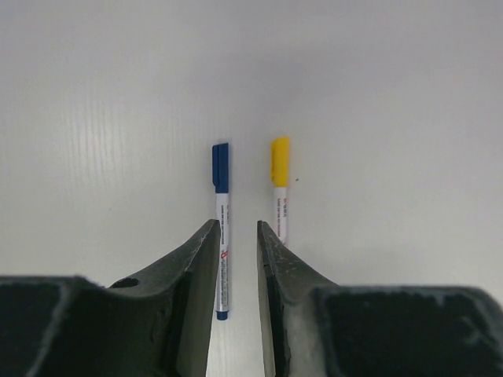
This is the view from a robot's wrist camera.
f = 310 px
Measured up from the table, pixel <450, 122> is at 0.0 cm.
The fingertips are 10.2 cm off the table.
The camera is 25.1 cm above the table.
